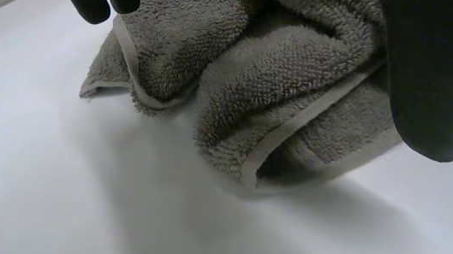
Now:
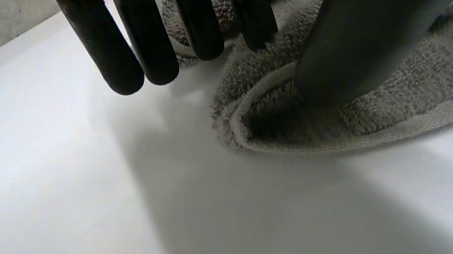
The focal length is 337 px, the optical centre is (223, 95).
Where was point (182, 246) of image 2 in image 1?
out of view
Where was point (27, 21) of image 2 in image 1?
out of view
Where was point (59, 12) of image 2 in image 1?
out of view
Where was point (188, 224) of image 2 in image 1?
[143, 234]
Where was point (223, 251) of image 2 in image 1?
out of view
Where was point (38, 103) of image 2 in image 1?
out of view
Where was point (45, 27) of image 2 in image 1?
out of view
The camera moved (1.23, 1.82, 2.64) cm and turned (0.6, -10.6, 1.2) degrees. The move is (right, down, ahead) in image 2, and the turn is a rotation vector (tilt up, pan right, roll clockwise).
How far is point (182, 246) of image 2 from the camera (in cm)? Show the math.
In image 1: out of view, so can't triangulate
Estimated depth: about 20.8 cm
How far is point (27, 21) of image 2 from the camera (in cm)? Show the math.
In image 1: out of view, so can't triangulate
Estimated depth: about 57.2 cm
